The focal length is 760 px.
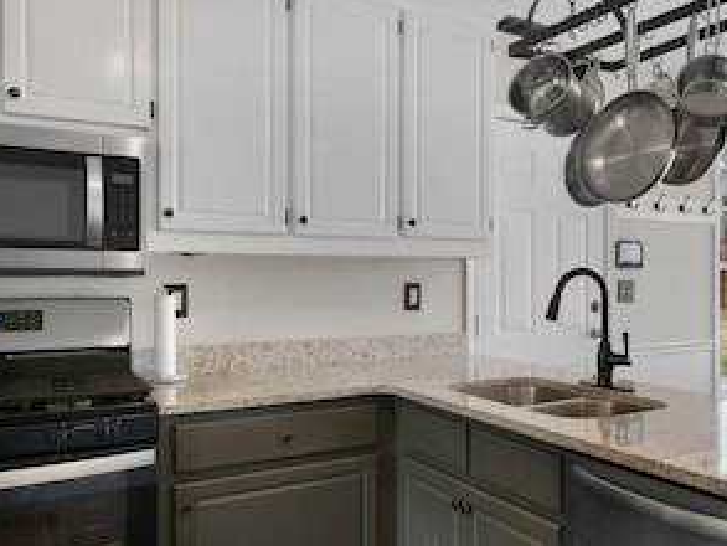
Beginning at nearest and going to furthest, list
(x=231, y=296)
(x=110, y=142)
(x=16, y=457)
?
(x=16, y=457) → (x=110, y=142) → (x=231, y=296)

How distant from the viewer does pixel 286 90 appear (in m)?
2.89

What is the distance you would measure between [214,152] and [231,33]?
422 millimetres

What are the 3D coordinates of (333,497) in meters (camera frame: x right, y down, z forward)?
(-0.08, 0.74, 2.59)

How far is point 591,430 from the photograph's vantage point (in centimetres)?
175

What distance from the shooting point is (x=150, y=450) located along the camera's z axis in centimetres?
233

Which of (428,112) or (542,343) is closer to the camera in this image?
(428,112)

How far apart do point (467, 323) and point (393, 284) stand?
418mm

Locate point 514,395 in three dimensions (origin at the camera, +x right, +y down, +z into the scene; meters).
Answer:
(0.54, 0.43, 2.64)

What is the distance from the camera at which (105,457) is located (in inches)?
89.7

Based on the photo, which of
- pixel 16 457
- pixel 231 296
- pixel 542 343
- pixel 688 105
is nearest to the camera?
pixel 688 105

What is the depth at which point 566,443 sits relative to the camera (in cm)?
170

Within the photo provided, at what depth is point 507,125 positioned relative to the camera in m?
3.68

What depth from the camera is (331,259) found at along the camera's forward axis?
3.28m

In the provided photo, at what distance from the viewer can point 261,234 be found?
2.86 metres

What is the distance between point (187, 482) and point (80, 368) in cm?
67

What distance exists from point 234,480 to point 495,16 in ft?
7.01

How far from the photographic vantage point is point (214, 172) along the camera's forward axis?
280cm

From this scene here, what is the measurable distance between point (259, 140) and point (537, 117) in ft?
3.44

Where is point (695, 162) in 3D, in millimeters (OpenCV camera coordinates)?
(894, -300, 1934)

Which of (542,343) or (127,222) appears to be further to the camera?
(542,343)

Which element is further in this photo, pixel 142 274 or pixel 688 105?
pixel 142 274

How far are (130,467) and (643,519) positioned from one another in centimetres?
145
